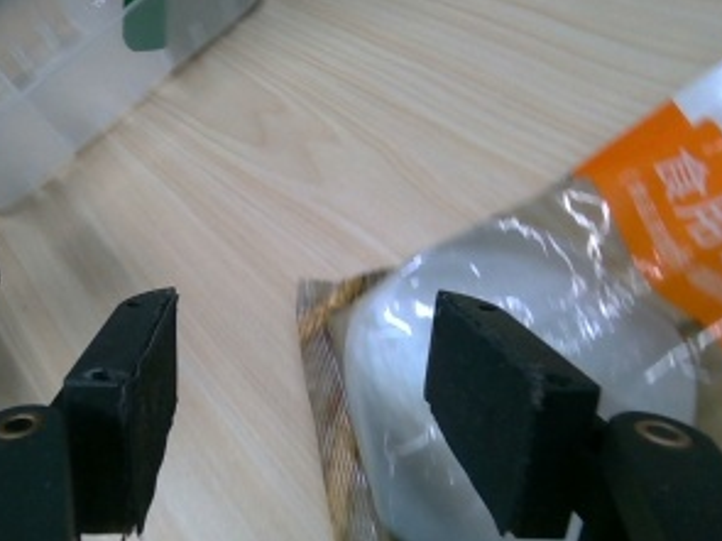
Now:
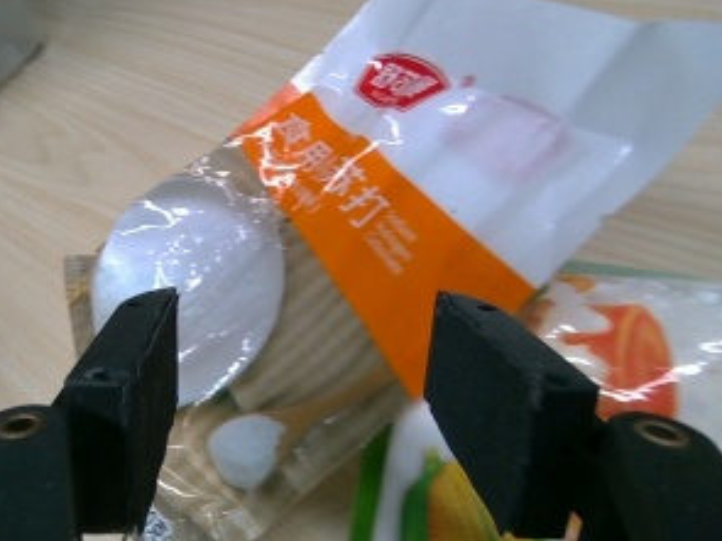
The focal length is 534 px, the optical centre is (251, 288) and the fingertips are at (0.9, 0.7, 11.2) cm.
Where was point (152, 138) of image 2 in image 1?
[402, 134]
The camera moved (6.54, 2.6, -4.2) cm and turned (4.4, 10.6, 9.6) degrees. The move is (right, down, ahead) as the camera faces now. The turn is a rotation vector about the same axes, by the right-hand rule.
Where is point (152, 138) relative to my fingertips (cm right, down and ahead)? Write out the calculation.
Match in image 1: (402, 134)
Lens distortion: small
With the camera's turn undone = (402, 134) rotated by (-4.4, -10.6, -9.6) degrees = (275, 168)
Parallax in x = 275 − 152 = 123 px
Pixels from centre = 275 − 251 = 24 px
Depth = (focal length × move right − pixels from centre × move ahead) / parallax = (534 × 6.54 − 24 × (-4.2)) / 123 = (3492.36 − (-100.8)) / 123 = 3593.16 / 123 = 29.2 cm
Right of the camera = (x − centre x) × depth / focal length = (152 − 251) × 29.2 / 534 = -5.4 cm
Down from the camera = (y − centre y) × depth / focal length = (138 − 288) × 29.2 / 534 = -8.2 cm
From the fingertips = (right, down, depth) − fingertips = (-5.4, -8.2, 29.2) − (0.9, 0.7, 11.2) = (-6.3, -8.9, 18.0) cm
Would the fingertips close on that exact spot? no
